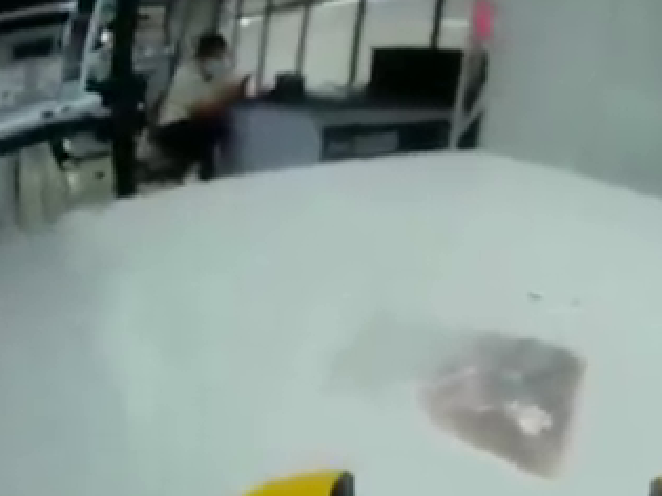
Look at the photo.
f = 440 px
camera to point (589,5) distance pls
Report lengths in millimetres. Its depth is about 1931 millimetres.
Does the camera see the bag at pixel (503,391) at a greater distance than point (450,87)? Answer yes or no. no
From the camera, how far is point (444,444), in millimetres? 186 millimetres or so.
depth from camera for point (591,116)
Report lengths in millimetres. Estimated at 2060 millimetres.
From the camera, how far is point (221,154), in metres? The camera is 2.774 metres from point (221,154).
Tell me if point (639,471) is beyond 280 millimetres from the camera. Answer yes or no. no
